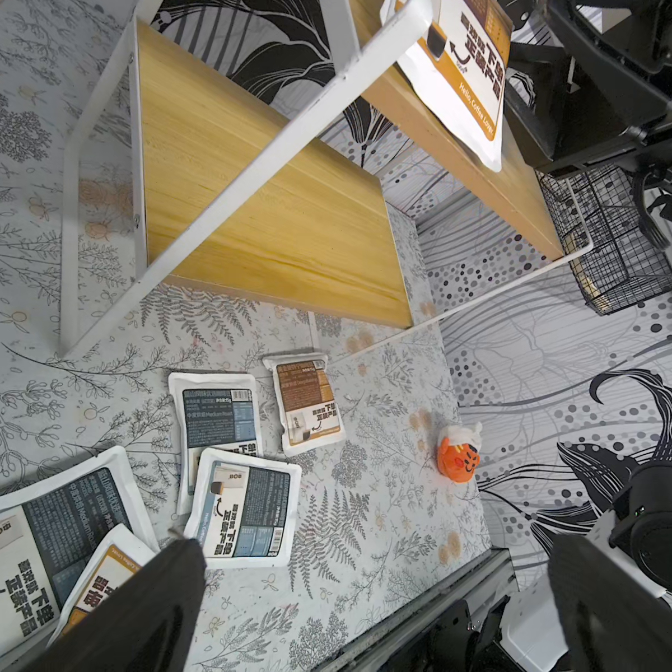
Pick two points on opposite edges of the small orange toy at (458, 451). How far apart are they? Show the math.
True span ≈ 7.4 cm
Edge pixels: (437, 450), (479, 453)
Apparent span = √((479 − 437)² + (453 − 450)²) = 42 px
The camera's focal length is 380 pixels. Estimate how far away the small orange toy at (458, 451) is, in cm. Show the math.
Depth = focal length × true span / apparent span = 380 × 7.4 / 42 = 67.0 cm
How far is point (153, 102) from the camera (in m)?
0.27
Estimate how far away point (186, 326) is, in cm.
41.0
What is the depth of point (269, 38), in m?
0.53
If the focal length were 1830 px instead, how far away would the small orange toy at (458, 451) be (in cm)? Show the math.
Depth = focal length × true span / apparent span = 1830 × 7.4 / 42 = 322.4 cm
